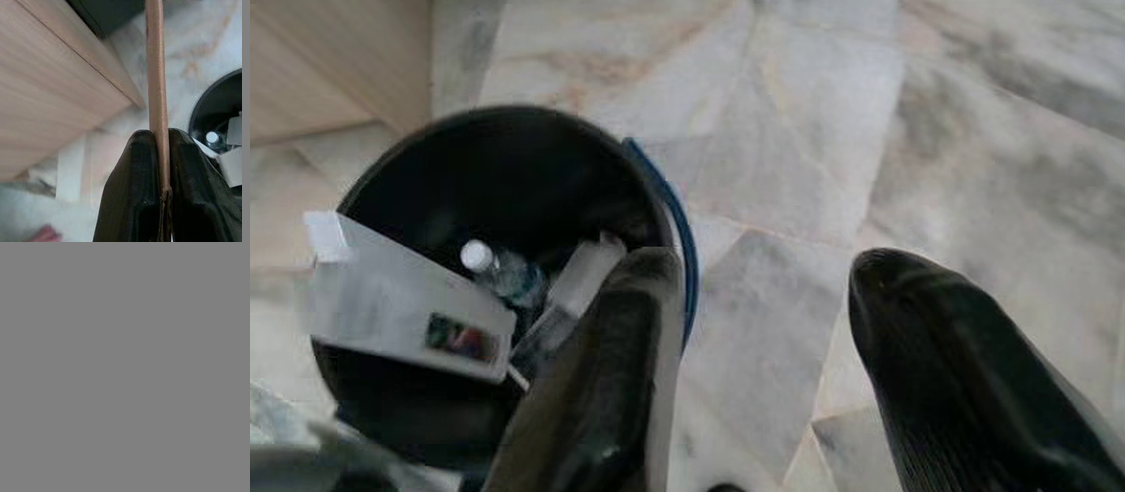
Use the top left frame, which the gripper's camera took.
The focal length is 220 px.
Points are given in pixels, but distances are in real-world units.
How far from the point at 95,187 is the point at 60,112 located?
363 millimetres

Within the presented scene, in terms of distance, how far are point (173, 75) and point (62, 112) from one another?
425mm

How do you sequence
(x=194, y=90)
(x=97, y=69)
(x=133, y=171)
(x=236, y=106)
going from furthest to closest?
(x=194, y=90)
(x=236, y=106)
(x=97, y=69)
(x=133, y=171)

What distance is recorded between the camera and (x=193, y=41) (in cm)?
76.6

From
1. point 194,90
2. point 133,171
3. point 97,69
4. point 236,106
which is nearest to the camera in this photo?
point 133,171

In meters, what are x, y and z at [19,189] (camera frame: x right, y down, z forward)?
(-0.413, 0.281, 0.919)

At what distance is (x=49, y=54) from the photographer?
1.182 feet

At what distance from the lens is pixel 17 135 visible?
0.551m

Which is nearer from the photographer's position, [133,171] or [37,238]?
[133,171]

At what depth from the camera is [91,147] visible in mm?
821

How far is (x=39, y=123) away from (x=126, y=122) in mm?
325

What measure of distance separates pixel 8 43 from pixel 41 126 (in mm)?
279

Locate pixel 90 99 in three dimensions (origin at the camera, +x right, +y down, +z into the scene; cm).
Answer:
(-7.3, -5.2, 53.9)

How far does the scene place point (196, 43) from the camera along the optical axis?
0.759m

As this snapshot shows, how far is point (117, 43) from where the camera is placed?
88.2cm

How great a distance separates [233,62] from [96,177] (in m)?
0.622

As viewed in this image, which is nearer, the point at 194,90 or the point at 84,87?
the point at 84,87

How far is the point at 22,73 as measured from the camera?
0.378m

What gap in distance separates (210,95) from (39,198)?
0.750 metres

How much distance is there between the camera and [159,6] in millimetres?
89

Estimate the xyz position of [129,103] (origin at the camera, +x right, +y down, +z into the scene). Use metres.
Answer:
(0.027, -0.056, 0.676)

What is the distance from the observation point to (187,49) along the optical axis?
768mm
